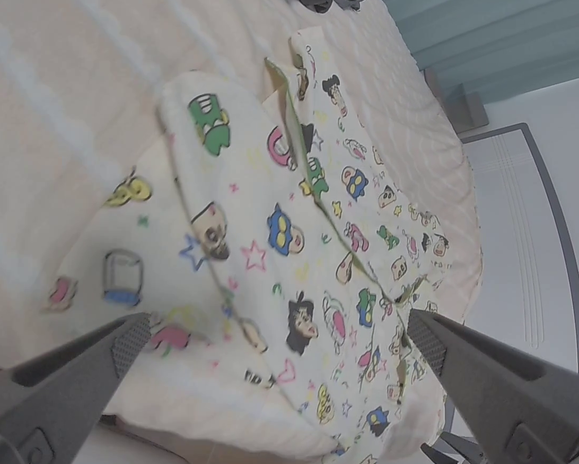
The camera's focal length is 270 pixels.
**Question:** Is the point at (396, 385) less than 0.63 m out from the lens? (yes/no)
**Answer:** yes

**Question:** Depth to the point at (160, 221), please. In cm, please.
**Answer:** about 16.5 cm

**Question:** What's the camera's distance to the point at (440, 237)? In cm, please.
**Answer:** about 57.2 cm

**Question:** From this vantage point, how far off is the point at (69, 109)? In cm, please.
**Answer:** about 12.5 cm

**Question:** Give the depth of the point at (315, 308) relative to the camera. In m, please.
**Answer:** about 0.283 m

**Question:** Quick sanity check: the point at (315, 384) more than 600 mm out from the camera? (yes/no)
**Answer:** no

